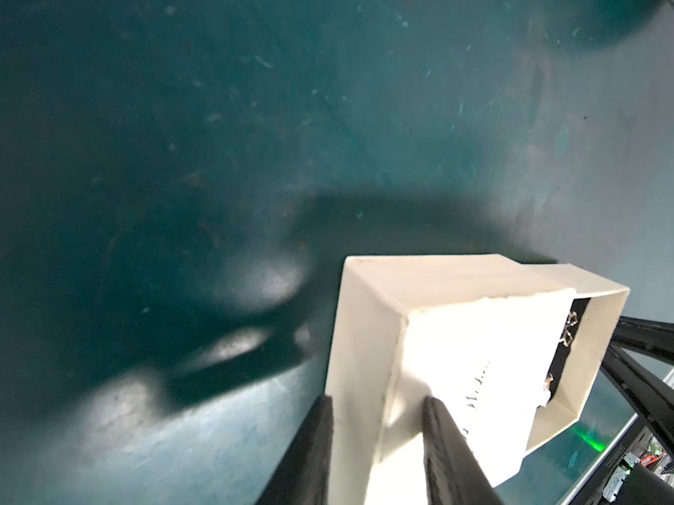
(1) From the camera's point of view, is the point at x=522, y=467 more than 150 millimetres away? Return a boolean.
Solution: true
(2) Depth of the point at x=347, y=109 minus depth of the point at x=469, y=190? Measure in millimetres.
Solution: about -32 millimetres
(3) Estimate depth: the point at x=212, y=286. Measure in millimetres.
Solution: about 88 millimetres
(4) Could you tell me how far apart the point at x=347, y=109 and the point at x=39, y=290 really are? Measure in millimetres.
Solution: about 77 millimetres
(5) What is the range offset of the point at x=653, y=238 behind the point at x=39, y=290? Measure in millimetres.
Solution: about 150 millimetres
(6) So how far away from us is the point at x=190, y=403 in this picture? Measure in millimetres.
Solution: about 96 millimetres
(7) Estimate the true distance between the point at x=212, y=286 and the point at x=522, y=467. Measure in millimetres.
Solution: about 245 millimetres
